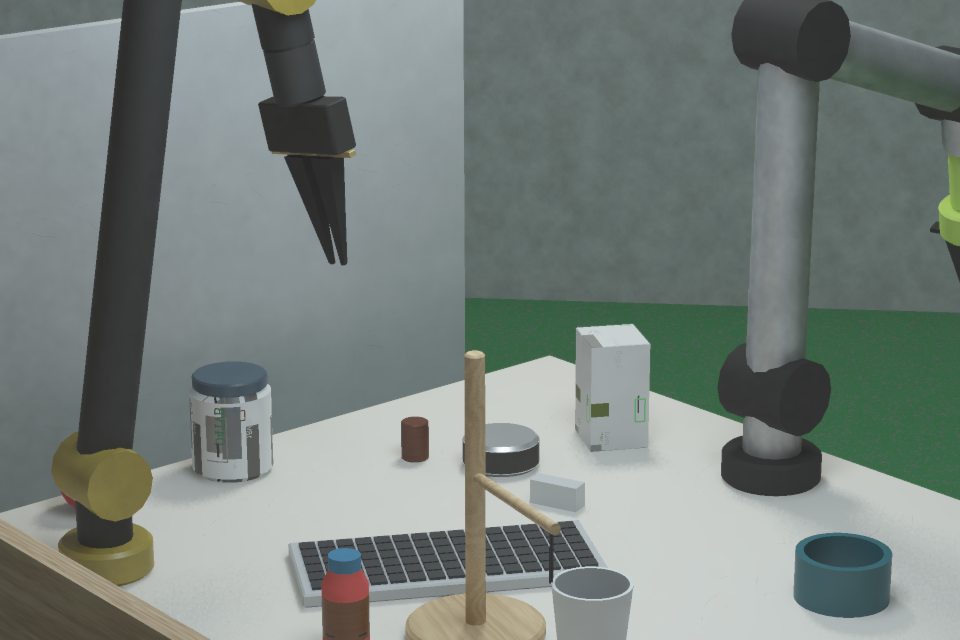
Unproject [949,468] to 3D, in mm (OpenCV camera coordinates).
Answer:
(924, 292, 4504)

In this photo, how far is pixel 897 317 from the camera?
5438 millimetres

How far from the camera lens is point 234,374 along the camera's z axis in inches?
98.07

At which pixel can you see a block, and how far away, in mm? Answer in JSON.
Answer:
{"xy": [557, 492], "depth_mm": 2415}

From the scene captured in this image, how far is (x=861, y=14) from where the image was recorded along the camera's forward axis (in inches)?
208.07

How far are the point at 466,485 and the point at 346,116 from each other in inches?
16.43

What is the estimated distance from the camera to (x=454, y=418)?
268.5 centimetres

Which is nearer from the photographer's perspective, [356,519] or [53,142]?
[356,519]

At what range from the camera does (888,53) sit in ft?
7.888

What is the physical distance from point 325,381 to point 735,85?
8.738 feet

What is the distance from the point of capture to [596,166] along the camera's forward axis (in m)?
5.464

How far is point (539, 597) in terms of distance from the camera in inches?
86.90

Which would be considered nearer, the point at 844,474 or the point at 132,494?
the point at 132,494

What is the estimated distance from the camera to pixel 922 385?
4973mm

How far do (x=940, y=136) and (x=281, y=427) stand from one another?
2865 millimetres

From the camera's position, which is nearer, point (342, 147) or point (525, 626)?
point (525, 626)

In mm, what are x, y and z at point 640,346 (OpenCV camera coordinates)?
(179, 30, 2552)

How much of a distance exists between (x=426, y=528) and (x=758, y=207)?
0.482 metres

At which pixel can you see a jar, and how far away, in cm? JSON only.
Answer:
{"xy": [231, 422], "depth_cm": 246.7}
